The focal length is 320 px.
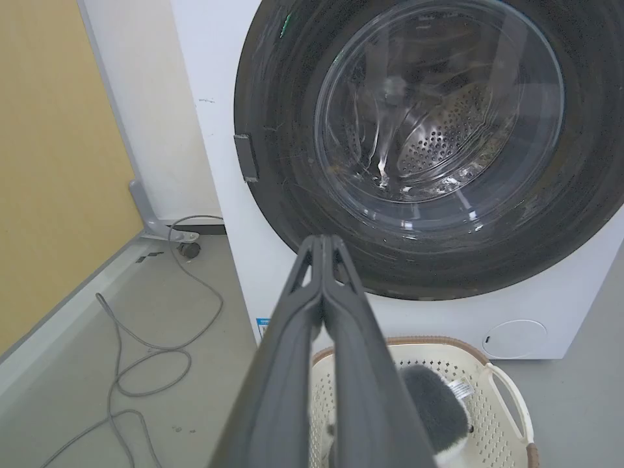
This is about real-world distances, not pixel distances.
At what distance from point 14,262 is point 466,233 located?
0.930 m

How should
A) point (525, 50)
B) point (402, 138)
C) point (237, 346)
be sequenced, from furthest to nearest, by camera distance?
point (237, 346), point (402, 138), point (525, 50)

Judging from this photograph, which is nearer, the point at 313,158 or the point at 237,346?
the point at 313,158

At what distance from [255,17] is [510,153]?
376mm

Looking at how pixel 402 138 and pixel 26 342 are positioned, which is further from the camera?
pixel 26 342

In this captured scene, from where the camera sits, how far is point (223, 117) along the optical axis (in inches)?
16.35

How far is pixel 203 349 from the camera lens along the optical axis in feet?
2.489

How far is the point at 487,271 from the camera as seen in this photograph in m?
0.442

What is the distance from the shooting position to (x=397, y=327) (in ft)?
1.913

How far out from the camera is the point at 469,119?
0.417m

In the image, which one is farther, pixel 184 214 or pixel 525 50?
pixel 184 214

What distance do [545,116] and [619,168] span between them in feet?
0.342

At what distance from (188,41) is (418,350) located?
0.554m

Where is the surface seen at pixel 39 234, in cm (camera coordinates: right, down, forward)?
(-65.0, 0.2, 77.6)

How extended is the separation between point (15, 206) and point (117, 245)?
1.034 feet

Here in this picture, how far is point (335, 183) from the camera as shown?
1.552 ft

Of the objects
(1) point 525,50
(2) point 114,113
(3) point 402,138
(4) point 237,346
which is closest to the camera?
(1) point 525,50

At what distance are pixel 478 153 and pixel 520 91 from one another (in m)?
0.093

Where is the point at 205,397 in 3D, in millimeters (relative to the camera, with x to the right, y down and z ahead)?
(-214, 330, 656)

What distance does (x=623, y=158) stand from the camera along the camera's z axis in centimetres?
32.9

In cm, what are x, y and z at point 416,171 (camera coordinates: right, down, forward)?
(15.7, -9.4, 46.5)

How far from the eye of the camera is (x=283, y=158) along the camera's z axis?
1.360 feet

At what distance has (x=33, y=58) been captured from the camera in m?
0.721
